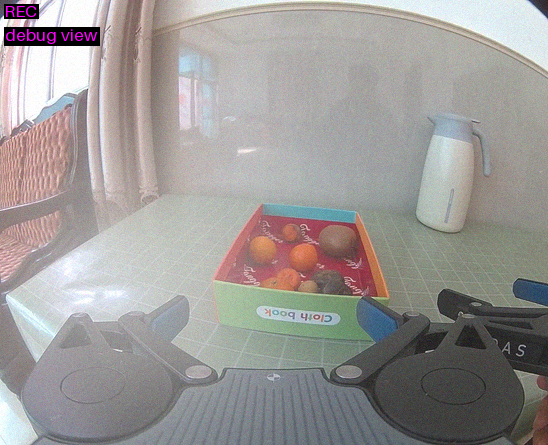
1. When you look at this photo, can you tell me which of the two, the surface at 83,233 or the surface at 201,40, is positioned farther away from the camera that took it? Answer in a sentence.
I'd go with the surface at 83,233.
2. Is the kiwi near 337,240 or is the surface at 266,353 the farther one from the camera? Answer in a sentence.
The kiwi near 337,240 is the more distant one.
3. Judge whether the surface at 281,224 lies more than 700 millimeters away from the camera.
Nope
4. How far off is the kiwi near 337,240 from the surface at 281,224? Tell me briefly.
Close to 114 millimeters.
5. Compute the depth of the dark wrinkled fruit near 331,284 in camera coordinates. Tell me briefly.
Estimated at 261 millimeters.
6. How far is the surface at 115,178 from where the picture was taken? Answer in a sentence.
I'd estimate 597 millimeters.
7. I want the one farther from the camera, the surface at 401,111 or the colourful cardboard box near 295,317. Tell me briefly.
The surface at 401,111, I'd say.
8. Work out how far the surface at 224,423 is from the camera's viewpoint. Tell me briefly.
About 42 millimeters.
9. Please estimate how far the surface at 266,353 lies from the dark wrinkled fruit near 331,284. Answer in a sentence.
I'd say 98 millimeters.
